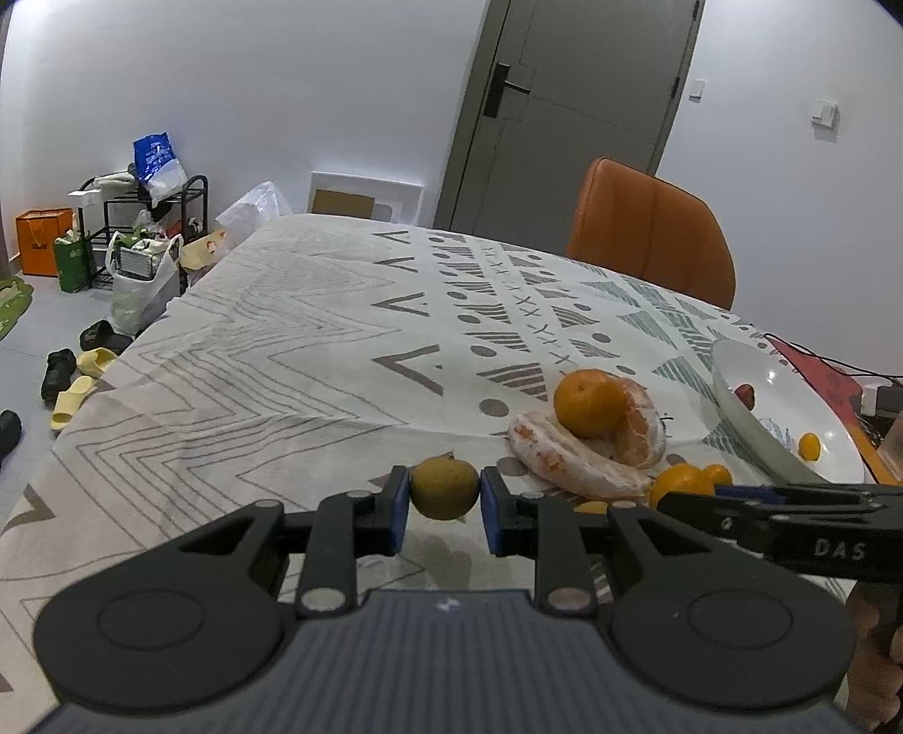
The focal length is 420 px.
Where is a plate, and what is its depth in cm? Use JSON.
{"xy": [757, 373], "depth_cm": 34.9}
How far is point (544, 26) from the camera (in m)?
1.152
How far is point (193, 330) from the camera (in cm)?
23.6
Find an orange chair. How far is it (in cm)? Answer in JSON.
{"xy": [649, 232], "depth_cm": 77.7}
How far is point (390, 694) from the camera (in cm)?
4.0
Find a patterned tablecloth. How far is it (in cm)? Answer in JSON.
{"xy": [283, 350], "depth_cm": 23.8}
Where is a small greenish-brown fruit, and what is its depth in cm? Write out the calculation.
Location: (445, 489)
Opposite edges: (436, 456), (453, 519)
Apparent size = sqrt((453 - 436)**2 + (519 - 456)**2) = 65 px
Physical size ~ 2.2 cm
Depth = focal length * physical size / apparent size = 420 * 2.2 / 65 = 14.2 cm
